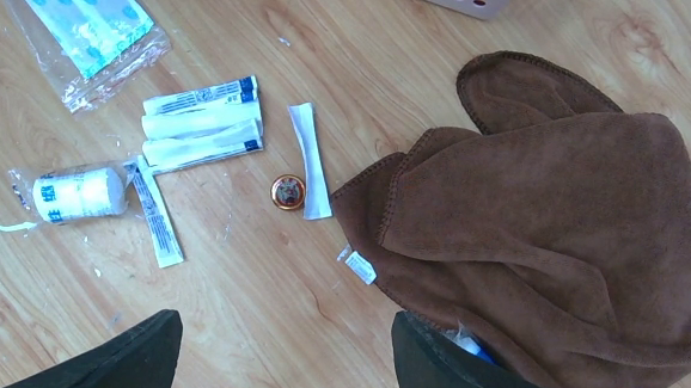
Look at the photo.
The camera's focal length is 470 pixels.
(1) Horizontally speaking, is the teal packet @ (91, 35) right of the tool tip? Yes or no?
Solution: No
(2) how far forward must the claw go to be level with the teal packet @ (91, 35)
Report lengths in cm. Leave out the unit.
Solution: 26.4
